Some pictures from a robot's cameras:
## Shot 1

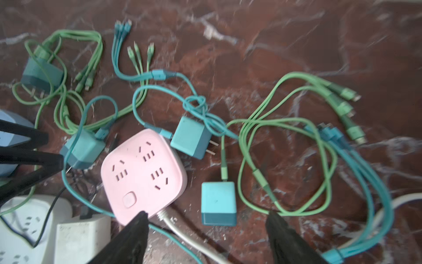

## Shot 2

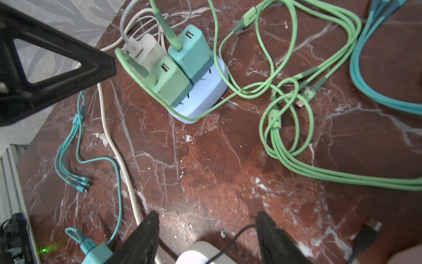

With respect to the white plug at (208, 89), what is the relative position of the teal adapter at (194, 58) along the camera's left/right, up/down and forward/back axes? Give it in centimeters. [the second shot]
Left: 1.8 centimetres, up: 2.7 centimetres and back: 2.1 centimetres.

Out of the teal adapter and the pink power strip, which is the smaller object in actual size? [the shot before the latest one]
The teal adapter.

